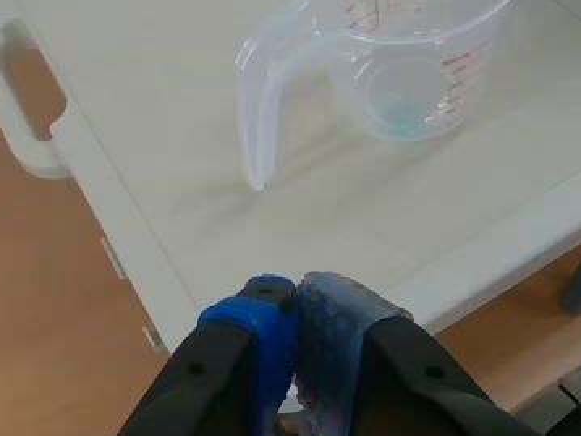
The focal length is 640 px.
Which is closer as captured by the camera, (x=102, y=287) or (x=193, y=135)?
(x=193, y=135)

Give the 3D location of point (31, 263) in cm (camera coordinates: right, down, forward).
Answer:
(-24.2, 4.2, 57.6)

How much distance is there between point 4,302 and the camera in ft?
1.834

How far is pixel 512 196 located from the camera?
0.310m

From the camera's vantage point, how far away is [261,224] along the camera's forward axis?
318 mm

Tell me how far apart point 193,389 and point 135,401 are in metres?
0.449

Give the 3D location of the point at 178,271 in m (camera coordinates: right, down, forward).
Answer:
(-0.055, 0.026, 0.308)

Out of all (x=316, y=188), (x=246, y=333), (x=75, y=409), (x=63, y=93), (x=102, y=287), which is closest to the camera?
(x=246, y=333)

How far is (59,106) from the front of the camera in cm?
39.4

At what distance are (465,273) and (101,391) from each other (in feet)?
1.110

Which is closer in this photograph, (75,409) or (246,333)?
(246,333)

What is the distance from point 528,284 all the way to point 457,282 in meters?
0.242

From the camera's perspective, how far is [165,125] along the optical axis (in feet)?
1.177

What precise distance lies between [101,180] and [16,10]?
0.163 m

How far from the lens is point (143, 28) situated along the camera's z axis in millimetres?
401

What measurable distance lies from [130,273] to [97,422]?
0.242m

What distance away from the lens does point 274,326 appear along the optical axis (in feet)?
0.345

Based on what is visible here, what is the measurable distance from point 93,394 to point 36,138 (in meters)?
0.231

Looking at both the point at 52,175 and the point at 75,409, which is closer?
the point at 52,175

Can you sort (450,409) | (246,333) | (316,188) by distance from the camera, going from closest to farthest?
1. (450,409)
2. (246,333)
3. (316,188)

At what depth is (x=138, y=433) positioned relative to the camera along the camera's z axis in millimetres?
74

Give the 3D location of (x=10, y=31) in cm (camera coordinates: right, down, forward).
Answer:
(-18.6, -12.4, 42.2)

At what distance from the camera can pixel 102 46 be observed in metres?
0.397
